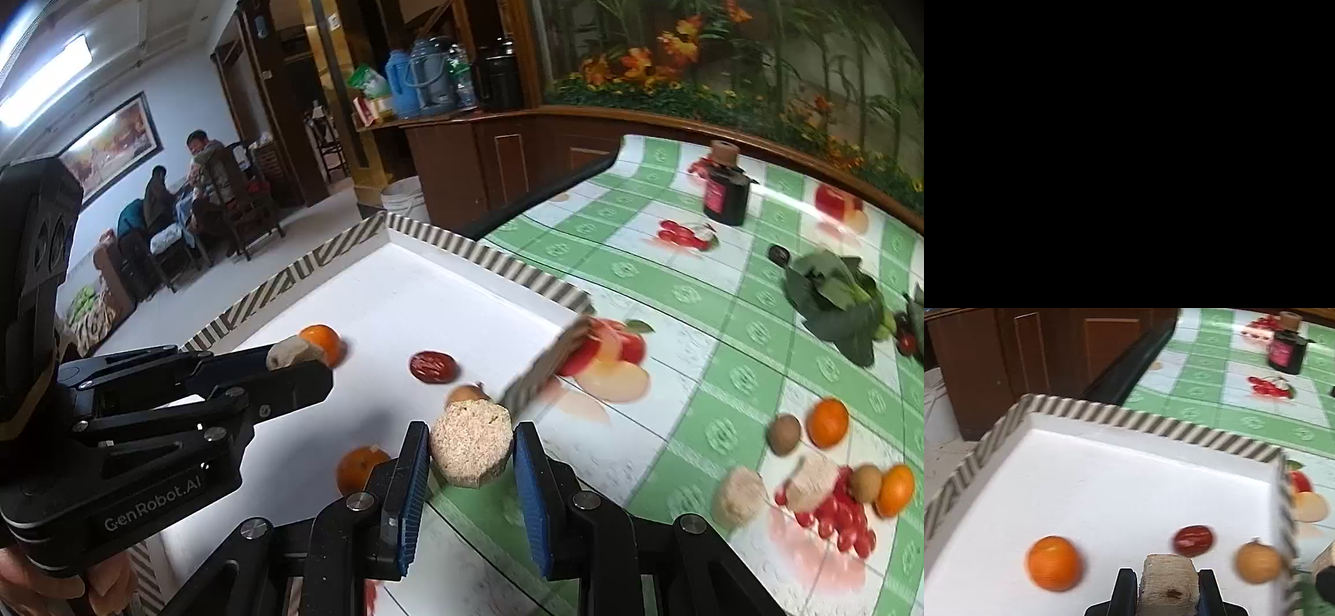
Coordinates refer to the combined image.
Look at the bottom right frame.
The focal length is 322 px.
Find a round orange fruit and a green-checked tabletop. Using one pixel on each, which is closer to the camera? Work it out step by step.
Round orange fruit: pixel (1054, 563), depth ~ 16.4 cm
Green-checked tabletop: pixel (1320, 434), depth ~ 32.5 cm
Compare the depths: 16.4 < 32.5
Answer: round orange fruit
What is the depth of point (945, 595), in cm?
15.9
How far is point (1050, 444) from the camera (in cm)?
25.9
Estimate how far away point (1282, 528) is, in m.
0.206
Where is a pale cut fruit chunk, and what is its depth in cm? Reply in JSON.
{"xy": [1166, 593], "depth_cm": 10.7}
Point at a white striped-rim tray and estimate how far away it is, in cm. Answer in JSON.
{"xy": [1085, 497], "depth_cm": 22.7}
